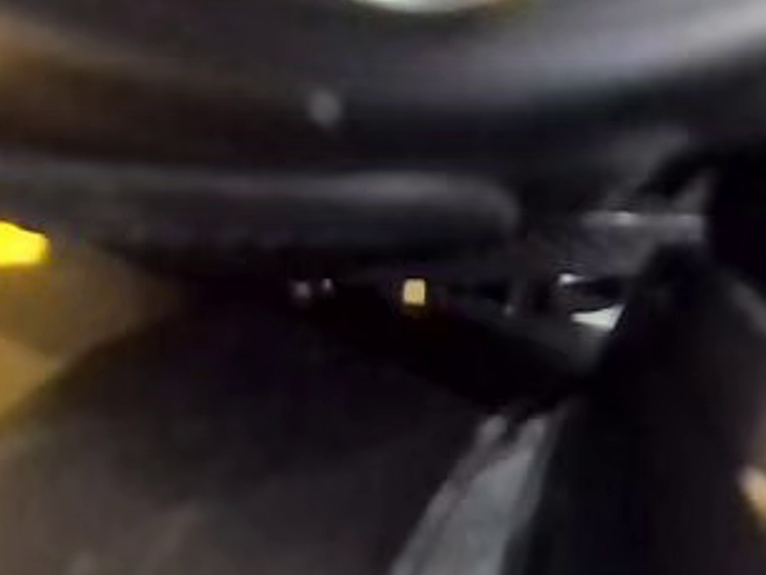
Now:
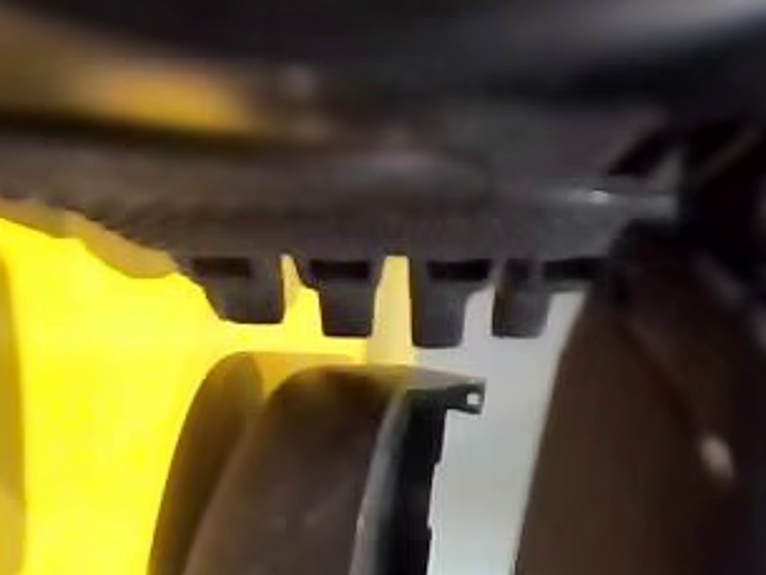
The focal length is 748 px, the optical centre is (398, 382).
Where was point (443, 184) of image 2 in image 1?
on the gripper
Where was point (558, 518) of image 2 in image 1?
on the gripper
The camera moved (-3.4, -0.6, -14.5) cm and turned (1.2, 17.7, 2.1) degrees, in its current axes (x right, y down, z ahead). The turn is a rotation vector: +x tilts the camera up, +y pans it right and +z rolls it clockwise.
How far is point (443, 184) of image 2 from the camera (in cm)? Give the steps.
Same point in image 1: it moves with the camera, so can't triangulate
Depth by eye ≈ 6.3 cm
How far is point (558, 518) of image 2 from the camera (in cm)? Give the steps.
Same point in image 1: it moves with the camera, so can't triangulate
Depth by eye ≈ 6.8 cm
